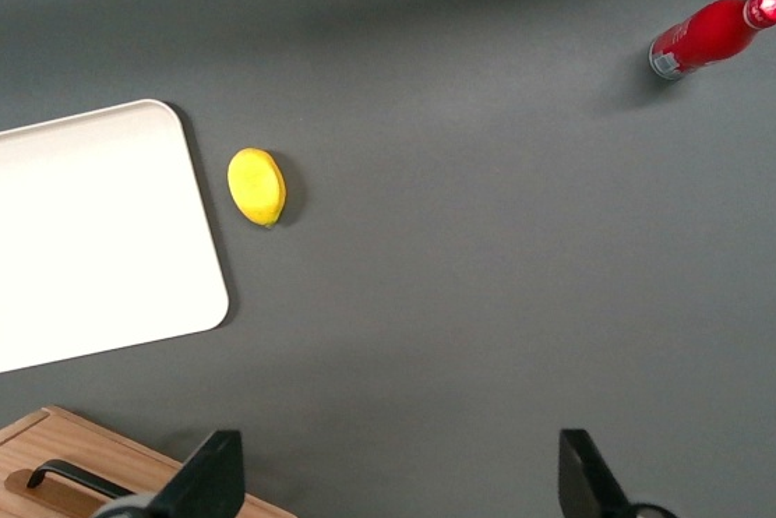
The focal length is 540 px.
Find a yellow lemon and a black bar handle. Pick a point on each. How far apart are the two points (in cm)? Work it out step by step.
Yellow lemon: at (257, 183), depth: about 57.4 cm
Black bar handle: at (57, 467), depth: about 53.7 cm
Difference across the image: about 34.8 cm
Depth difference = 57.4 - 53.7 = 3.7 cm
Total distance = sqrt(difference across the image^2 + depth difference^2) = sqrt(34.8^2 + 3.7^2) = 35.0 cm
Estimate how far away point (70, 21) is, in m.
0.584
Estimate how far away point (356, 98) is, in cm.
59.9
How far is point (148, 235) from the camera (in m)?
0.620
